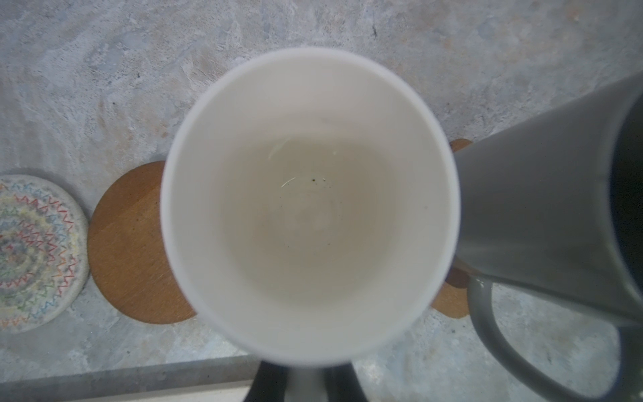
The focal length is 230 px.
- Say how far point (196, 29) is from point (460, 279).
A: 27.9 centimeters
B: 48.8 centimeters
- A
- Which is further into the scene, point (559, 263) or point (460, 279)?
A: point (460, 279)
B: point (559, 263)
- A
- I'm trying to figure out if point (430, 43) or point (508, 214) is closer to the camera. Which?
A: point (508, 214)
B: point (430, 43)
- A
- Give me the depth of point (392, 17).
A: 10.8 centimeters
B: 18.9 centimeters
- B
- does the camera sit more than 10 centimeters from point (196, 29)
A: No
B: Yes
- B
